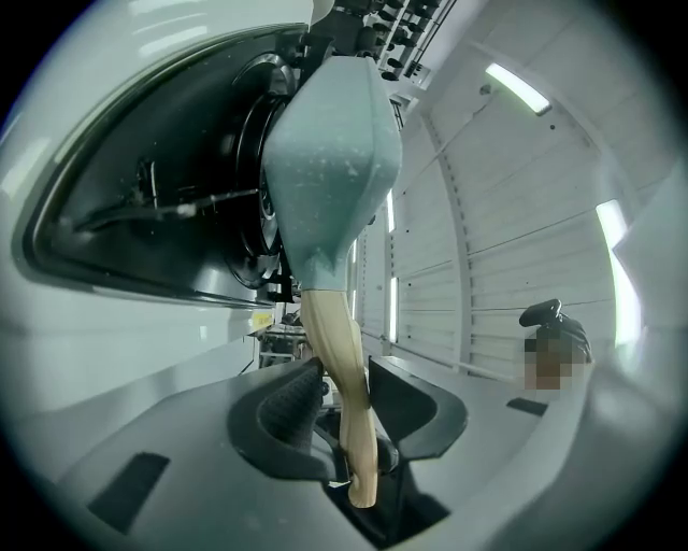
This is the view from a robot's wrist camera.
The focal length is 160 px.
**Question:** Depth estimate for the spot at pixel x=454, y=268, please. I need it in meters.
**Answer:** 1.853 m.

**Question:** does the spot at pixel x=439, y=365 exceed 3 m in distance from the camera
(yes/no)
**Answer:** No.

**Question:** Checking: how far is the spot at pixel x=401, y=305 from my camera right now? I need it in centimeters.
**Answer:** 335.2 cm.

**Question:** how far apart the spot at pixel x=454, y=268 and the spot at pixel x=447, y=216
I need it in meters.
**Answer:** 0.748 m.

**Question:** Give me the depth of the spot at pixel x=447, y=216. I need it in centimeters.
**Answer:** 197.6 cm.

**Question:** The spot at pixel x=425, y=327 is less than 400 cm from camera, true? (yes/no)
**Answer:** Yes.

